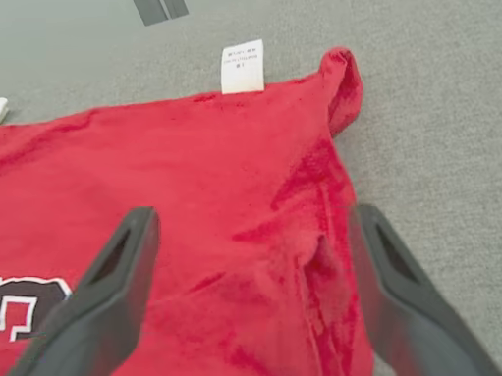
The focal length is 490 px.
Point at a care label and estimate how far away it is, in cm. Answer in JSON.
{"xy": [241, 56], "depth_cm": 29.4}
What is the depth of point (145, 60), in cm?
39.1
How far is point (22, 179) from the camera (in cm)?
30.6
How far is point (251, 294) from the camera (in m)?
0.166
